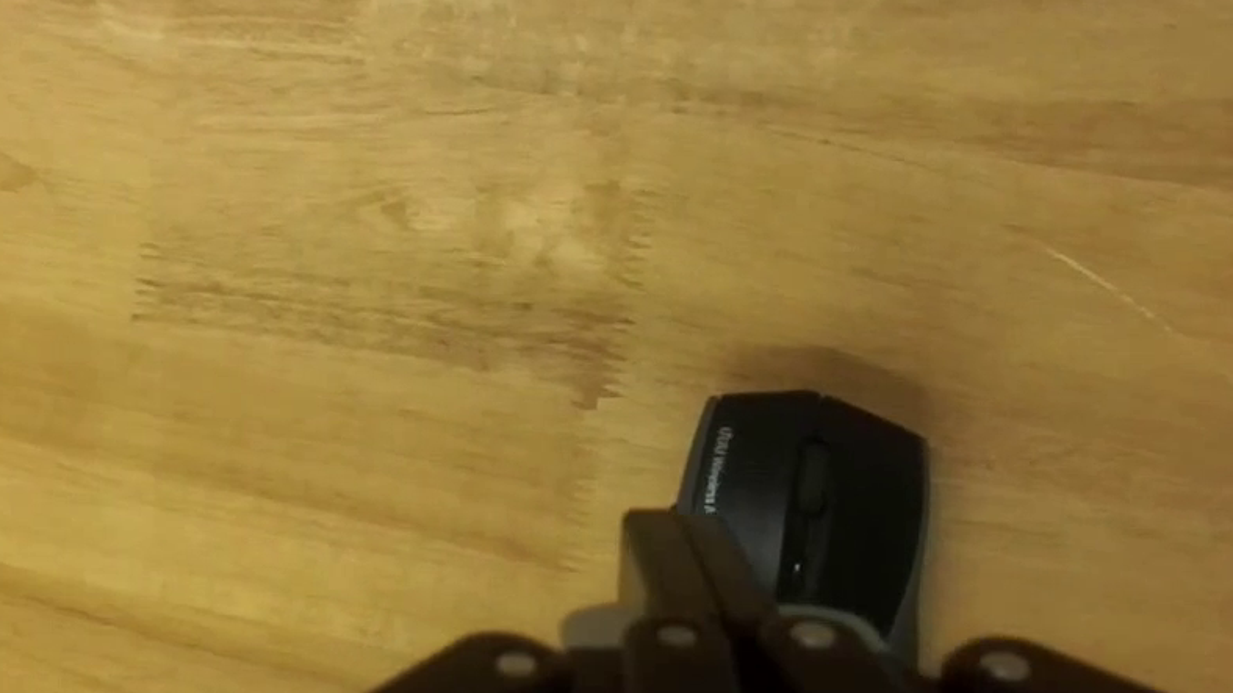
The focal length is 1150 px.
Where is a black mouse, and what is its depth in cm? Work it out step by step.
Pixel: (805, 470)
Edge pixels: (694, 445), (921, 553)
Span in the image = sqrt((921 - 694)^2 + (553 - 445)^2) = 251 px
Physical span ≈ 5.8 cm
Distance from the camera = focal length * physical span / span in the image = 1150 * 5.8 / 251 = 26.6 cm
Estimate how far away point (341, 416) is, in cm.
31.7
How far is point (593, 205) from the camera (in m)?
0.294
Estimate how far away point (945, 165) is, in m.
0.277
